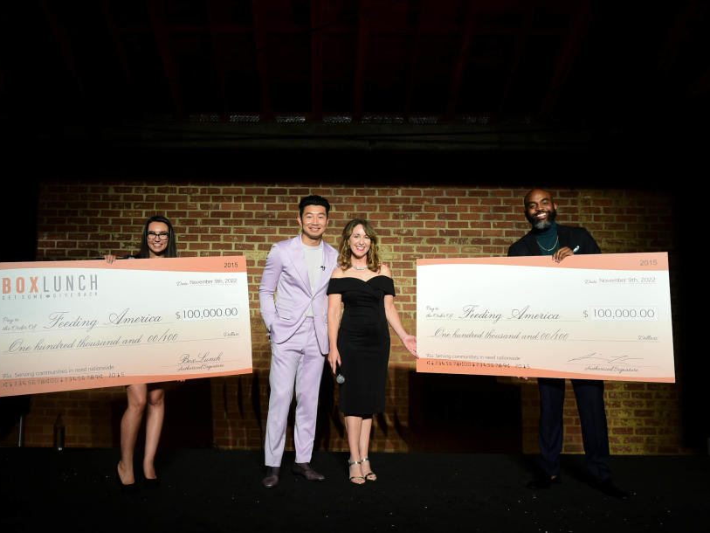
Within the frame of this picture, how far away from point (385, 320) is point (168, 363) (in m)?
1.37

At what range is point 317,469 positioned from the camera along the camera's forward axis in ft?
10.3

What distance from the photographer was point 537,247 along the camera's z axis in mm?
2941

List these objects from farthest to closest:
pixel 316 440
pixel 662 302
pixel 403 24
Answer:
1. pixel 316 440
2. pixel 403 24
3. pixel 662 302

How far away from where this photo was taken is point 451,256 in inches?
169

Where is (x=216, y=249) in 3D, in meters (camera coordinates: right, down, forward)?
(-1.27, -0.16, 4.16)

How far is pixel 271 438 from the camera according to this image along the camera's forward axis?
9.40 feet

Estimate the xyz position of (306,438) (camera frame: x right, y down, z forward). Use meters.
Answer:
(-0.31, 1.10, 2.93)

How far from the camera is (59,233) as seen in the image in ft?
13.5

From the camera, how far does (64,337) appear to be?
2.75 meters

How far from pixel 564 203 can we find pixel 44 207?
15.8 feet

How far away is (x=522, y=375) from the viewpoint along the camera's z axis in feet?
9.29

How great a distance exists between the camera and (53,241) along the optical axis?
13.4 feet

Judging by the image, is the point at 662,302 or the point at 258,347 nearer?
the point at 662,302

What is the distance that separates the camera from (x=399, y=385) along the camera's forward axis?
4.16 metres

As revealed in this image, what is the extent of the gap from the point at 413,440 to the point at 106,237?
3.35m

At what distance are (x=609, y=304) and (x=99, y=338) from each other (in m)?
3.11

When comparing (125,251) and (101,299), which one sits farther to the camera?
(125,251)

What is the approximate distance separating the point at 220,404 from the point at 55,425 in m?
1.37

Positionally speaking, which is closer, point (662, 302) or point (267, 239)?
point (662, 302)

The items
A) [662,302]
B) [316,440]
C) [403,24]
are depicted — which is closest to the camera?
[662,302]

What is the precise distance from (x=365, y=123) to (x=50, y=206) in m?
2.99

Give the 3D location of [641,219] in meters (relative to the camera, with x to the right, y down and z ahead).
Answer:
(2.63, -0.43, 4.33)
